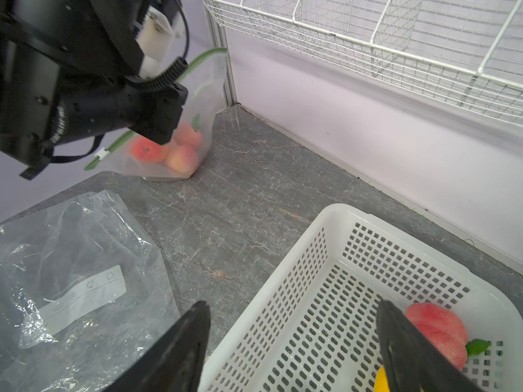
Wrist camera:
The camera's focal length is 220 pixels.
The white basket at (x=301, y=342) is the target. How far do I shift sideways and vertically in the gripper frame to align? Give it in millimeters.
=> Right by 13 millimeters, then down by 241 millimeters
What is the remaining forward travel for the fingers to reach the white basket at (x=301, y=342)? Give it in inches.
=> 5.2 inches
